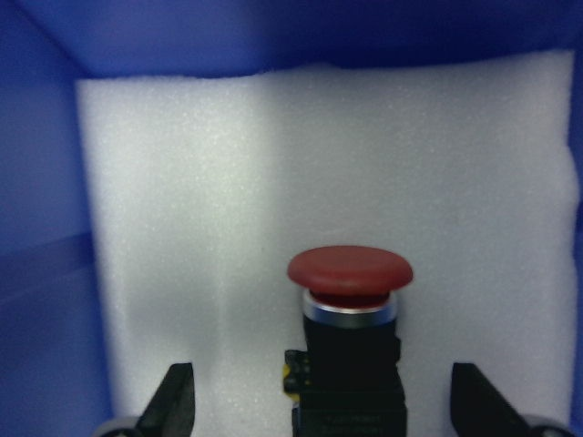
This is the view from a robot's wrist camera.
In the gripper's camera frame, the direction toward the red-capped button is up.
